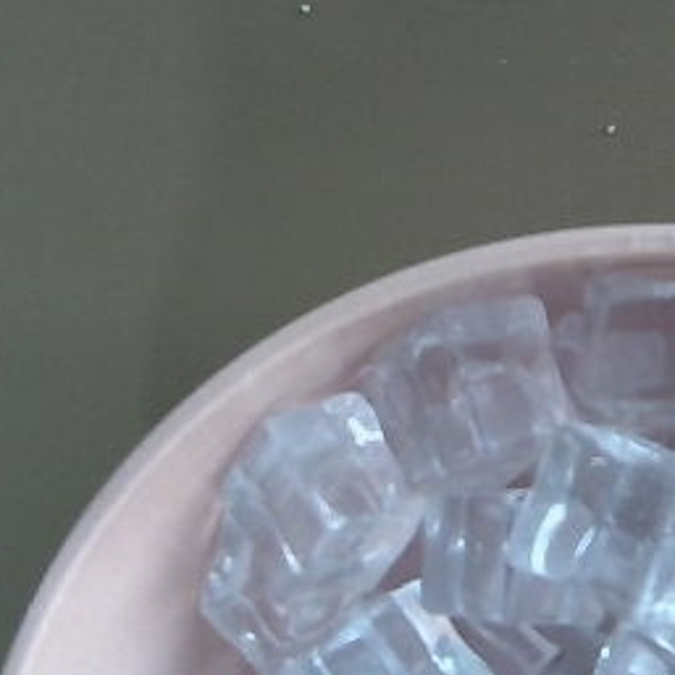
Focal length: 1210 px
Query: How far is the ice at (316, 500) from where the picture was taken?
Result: About 17.6 cm
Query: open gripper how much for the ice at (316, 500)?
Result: About 2.8 cm
